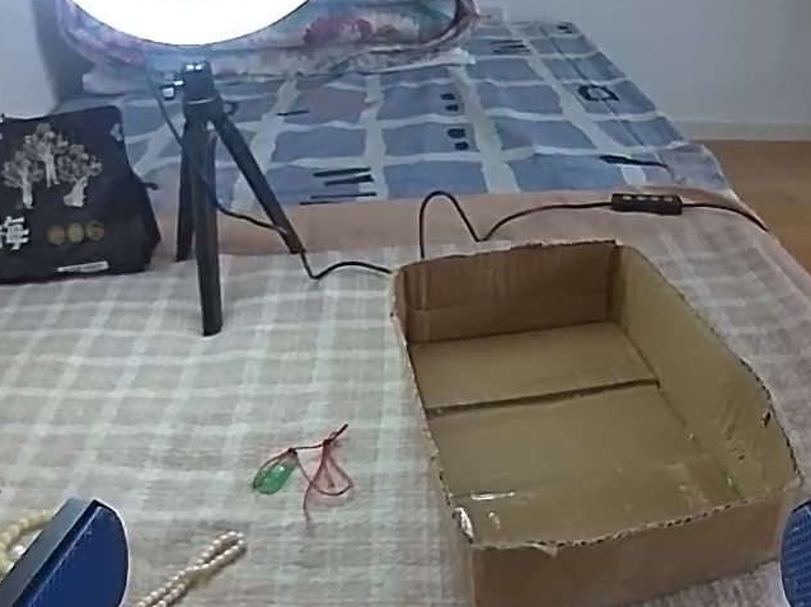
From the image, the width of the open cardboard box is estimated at 18.6 centimeters.
